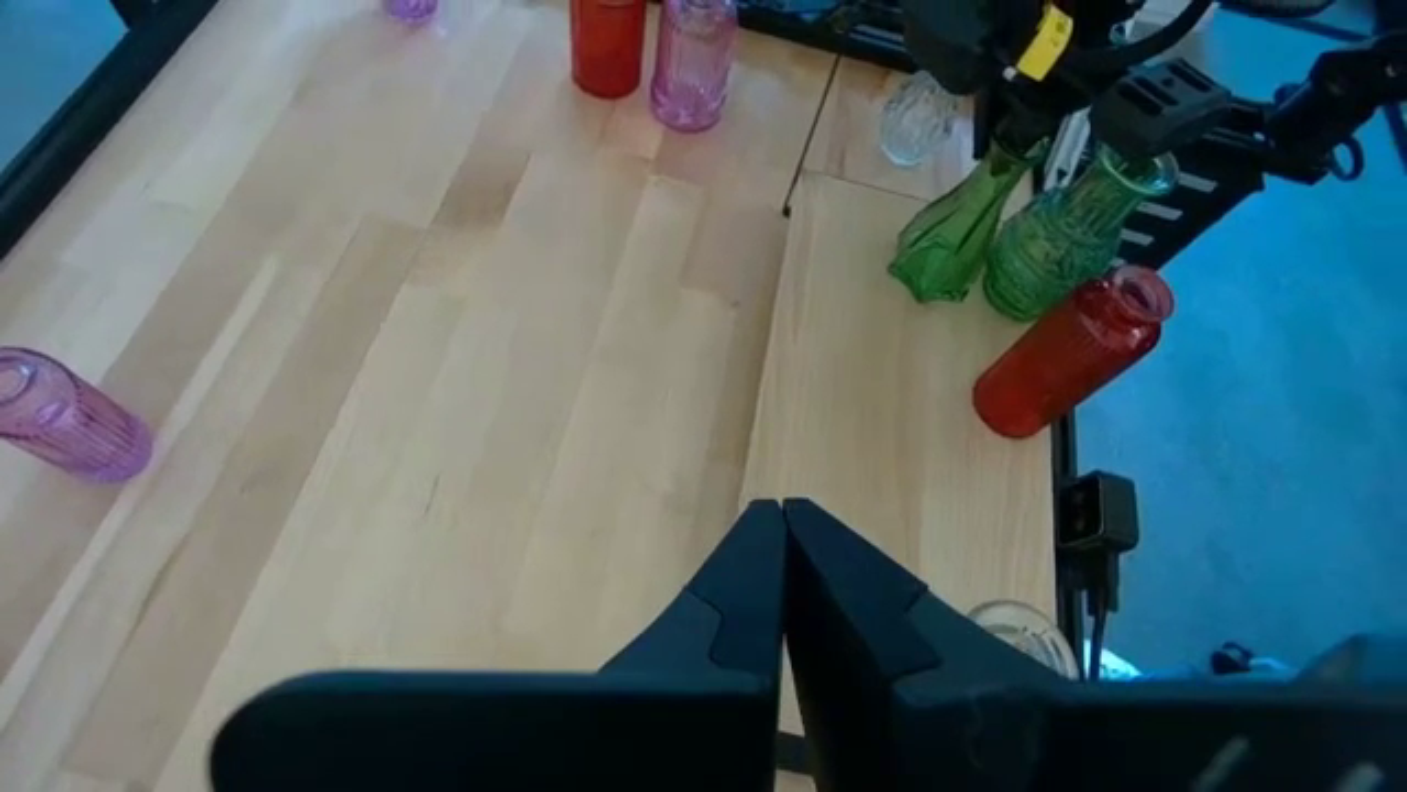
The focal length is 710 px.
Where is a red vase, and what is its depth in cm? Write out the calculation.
Location: (1102, 328)
Edge pixels: (981, 417), (1164, 283)
Span in the image = √((1164 - 981)² + (417 - 283)²) = 227 px
Physical span ≈ 13.2 cm
Distance from the camera = focal length × physical span / span in the image = 710 × 13.2 / 227 = 41.3 cm
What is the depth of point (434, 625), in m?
0.406
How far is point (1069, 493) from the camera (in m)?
0.471
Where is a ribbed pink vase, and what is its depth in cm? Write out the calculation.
Location: (691, 56)
Edge pixels: (657, 59), (728, 68)
Span in the image = √((728 - 657)² + (68 - 59)²) = 72 px
Physical span ≈ 5.8 cm
Distance from the camera = focal length × physical span / span in the image = 710 × 5.8 / 72 = 57.2 cm
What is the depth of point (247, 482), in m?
0.423
